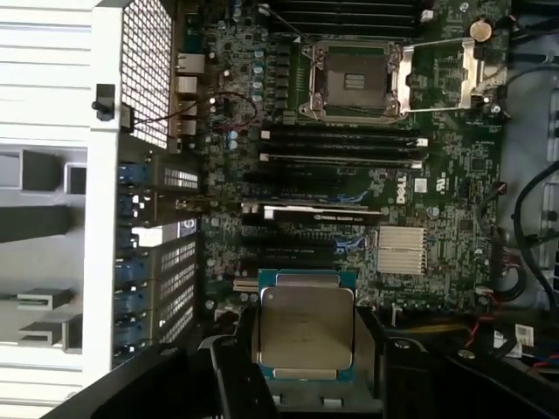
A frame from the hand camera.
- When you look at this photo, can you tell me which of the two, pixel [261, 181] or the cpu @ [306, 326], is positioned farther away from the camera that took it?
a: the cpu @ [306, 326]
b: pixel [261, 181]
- b
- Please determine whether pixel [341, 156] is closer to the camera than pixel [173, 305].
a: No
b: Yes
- a
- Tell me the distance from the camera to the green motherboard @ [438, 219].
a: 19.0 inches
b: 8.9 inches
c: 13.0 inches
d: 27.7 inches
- c
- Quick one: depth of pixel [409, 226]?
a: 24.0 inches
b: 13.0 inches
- b
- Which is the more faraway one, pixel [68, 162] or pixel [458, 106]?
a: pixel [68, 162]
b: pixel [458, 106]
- a
